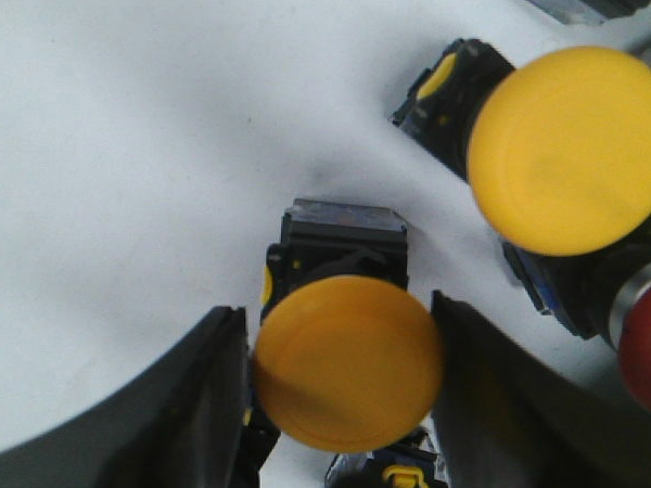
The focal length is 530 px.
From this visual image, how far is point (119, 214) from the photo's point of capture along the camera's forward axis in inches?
6.68

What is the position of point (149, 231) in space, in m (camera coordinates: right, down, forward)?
(-0.056, -0.004, 0.172)

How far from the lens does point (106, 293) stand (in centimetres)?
17.8

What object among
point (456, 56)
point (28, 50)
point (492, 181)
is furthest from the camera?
point (28, 50)

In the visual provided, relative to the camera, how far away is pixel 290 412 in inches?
4.30

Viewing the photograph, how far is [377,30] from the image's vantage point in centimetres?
15.6

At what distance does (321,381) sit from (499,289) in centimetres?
10.1

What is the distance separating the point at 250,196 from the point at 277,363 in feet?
0.249

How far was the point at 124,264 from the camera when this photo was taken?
0.575ft

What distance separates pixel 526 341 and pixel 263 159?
0.114m

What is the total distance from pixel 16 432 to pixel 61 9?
0.469ft

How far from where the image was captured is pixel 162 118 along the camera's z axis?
16.1 cm

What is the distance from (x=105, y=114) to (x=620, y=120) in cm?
13.6

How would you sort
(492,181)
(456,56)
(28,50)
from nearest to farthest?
(492,181), (456,56), (28,50)

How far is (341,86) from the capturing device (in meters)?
0.161

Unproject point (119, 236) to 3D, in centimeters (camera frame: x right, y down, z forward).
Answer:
(-6.6, -0.2, 17.2)

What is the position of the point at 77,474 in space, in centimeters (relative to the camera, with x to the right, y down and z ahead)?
(-2.7, 2.5, 6.0)

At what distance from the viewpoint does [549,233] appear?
0.099 metres

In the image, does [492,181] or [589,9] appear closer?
[492,181]

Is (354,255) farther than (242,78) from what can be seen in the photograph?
No

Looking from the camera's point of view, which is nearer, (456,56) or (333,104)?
(456,56)

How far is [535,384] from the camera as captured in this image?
0.084m

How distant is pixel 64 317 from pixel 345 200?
10.0cm
